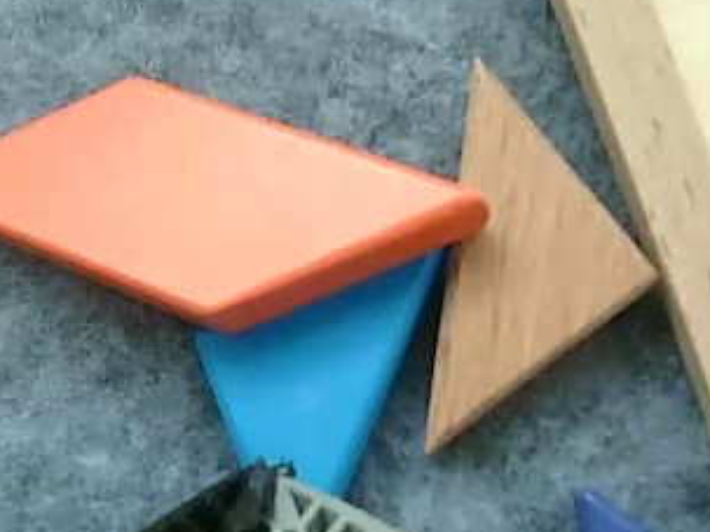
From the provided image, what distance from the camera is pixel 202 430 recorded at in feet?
0.436

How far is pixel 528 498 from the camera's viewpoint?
12.7 centimetres

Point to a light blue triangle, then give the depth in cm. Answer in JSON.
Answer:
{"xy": [319, 378], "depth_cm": 12.2}

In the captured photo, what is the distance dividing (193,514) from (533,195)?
52 millimetres

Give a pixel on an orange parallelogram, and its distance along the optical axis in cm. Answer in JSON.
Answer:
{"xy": [195, 202], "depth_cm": 12.2}

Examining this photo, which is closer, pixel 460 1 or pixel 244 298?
pixel 244 298

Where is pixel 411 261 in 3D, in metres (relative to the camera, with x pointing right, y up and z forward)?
(0.007, 0.001, 0.123)

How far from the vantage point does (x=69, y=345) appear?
0.137 meters

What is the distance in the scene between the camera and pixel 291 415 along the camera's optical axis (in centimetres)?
12.2

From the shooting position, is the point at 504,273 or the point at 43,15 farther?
the point at 43,15

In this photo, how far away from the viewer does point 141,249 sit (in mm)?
121

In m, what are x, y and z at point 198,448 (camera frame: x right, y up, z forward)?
(-0.020, -0.023, 0.133)

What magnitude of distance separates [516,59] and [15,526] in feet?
0.286

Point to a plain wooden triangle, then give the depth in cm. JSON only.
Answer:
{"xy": [530, 261], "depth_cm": 12.1}

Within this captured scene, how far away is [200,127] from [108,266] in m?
0.019

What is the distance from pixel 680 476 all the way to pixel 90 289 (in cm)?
7.7

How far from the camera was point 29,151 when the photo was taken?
13.0 cm

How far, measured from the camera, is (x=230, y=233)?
0.392ft

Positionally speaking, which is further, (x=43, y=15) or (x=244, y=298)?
(x=43, y=15)

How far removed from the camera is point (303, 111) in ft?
0.450
